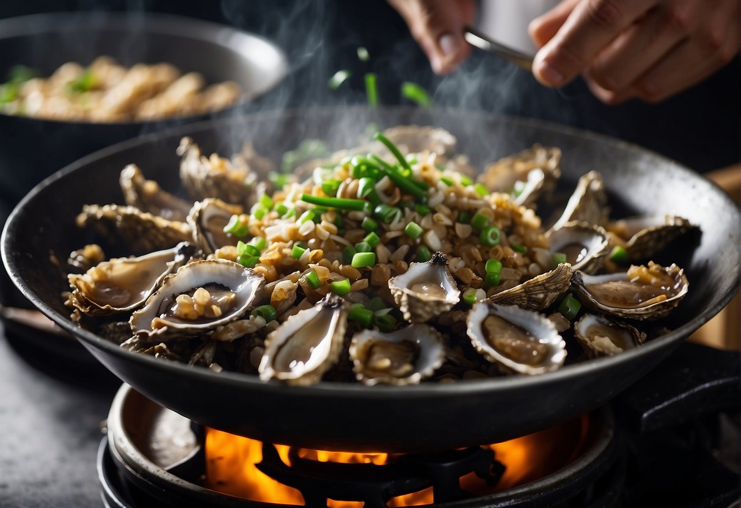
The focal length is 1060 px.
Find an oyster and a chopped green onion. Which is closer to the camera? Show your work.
Oyster: at (197, 301), depth ≈ 55.7 cm
Chopped green onion: at (336, 202), depth ≈ 61.5 cm
Compare the depths: 55.7 < 61.5
Closer: oyster
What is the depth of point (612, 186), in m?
0.73
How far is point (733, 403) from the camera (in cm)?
62.6
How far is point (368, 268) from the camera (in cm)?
59.6
